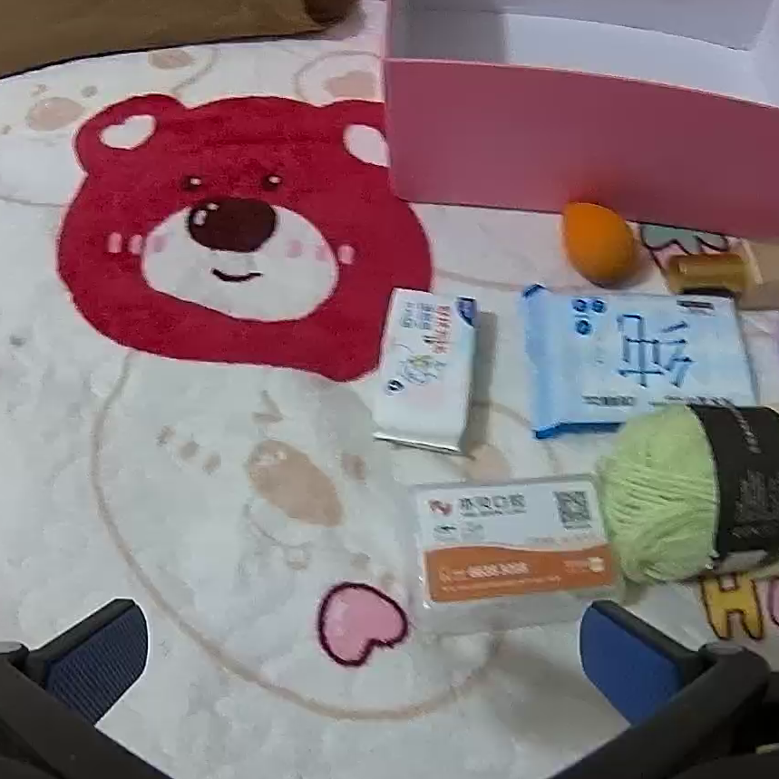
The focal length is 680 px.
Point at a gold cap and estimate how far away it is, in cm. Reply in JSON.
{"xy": [707, 272], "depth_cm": 33.5}
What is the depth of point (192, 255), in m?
0.372
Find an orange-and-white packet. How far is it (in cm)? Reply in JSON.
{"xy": [514, 557], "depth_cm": 26.7}
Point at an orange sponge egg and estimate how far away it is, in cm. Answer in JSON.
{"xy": [600, 241], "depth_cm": 33.3}
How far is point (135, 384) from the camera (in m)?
0.341
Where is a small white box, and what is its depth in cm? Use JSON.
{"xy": [428, 371], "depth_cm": 32.0}
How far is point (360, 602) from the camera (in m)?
0.292
